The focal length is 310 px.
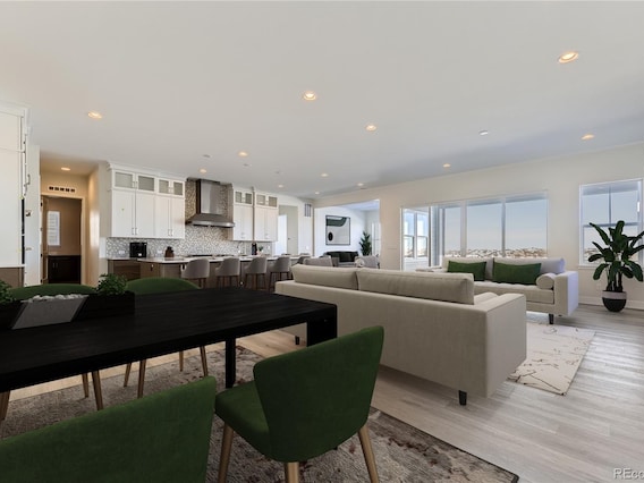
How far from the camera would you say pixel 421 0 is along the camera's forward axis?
6.55 feet

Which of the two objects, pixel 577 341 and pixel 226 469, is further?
pixel 577 341

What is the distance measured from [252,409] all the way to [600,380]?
2.73 meters

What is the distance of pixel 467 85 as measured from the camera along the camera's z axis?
305 centimetres

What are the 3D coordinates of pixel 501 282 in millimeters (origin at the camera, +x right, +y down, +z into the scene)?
(2835, 653, 4829)

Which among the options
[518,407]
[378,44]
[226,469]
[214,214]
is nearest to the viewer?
[226,469]

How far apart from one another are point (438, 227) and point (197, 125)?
5782 mm

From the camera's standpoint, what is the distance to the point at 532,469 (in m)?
1.43

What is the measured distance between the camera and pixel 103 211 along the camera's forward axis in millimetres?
6317

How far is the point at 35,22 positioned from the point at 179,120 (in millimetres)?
1739

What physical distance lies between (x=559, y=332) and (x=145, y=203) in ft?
24.3

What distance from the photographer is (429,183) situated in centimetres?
738

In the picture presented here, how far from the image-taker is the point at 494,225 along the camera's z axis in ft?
21.3

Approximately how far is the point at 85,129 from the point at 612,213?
8.32 m

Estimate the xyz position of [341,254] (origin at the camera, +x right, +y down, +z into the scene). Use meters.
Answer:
(0.68, 0.45, 10.52)

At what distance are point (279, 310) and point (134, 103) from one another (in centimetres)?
331

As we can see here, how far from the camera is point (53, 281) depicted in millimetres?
7658

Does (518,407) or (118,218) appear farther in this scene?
(118,218)

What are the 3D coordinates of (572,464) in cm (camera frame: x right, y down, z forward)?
(120, 107, 147)

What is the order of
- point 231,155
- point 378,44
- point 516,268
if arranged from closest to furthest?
point 378,44 → point 516,268 → point 231,155

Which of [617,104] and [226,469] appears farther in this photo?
[617,104]

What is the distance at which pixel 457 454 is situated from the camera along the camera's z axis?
60.6 inches

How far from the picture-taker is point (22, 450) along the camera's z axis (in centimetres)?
46
